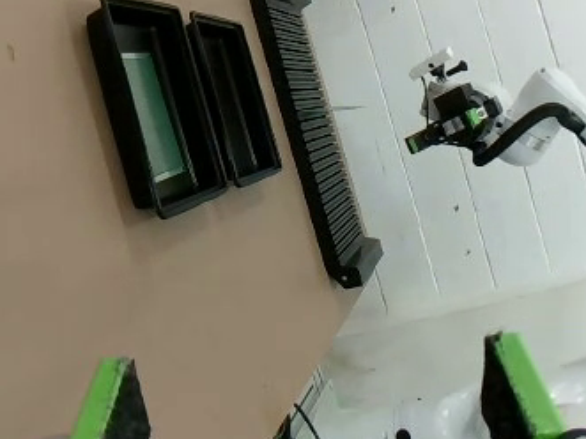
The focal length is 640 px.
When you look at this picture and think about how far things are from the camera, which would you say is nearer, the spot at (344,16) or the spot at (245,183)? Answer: Between the spot at (344,16) and the spot at (245,183), the one that comes first in depth is the spot at (245,183).
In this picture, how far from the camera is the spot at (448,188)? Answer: The spot at (448,188) appears at a camera distance of 2.020 metres.
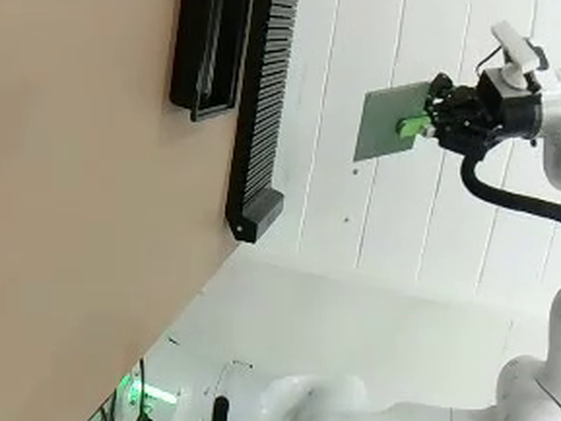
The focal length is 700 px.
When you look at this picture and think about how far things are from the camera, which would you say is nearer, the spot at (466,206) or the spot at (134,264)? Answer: Between the spot at (466,206) and the spot at (134,264), the one that comes first in depth is the spot at (134,264).
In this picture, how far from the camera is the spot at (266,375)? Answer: The spot at (266,375) appears at a camera distance of 1.136 metres.
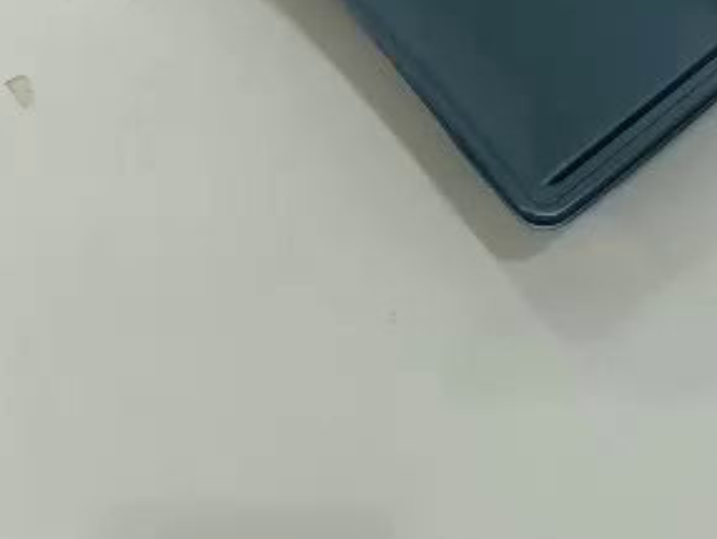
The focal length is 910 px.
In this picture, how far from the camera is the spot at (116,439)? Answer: The spot at (116,439) appears at a camera distance of 0.247 metres.
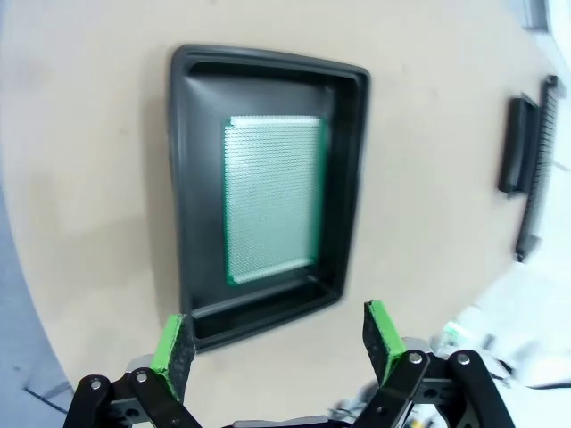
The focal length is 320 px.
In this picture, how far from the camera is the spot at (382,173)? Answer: The spot at (382,173) appears at a camera distance of 0.288 metres.
